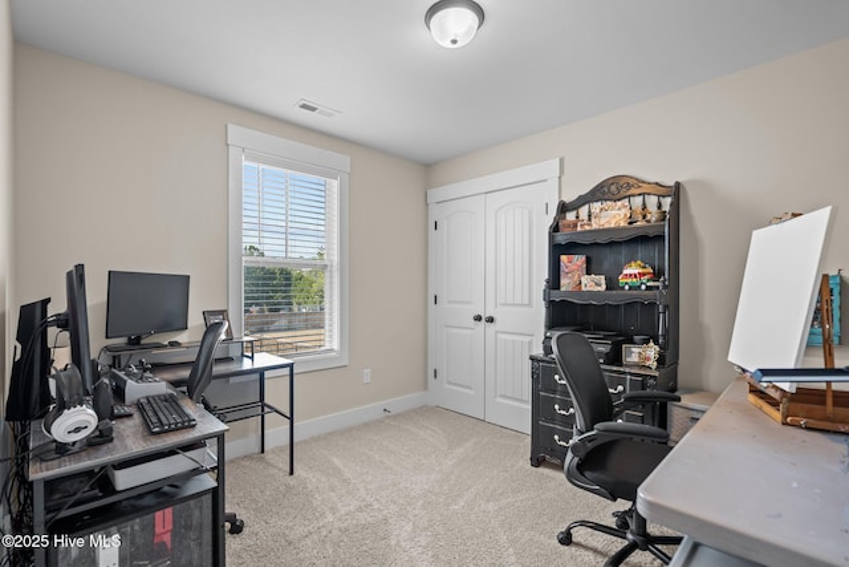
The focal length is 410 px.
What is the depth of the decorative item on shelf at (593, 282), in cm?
301.6
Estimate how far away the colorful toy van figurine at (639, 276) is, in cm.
277.1
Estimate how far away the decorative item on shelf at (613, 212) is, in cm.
292.9
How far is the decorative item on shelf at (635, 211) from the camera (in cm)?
283.9
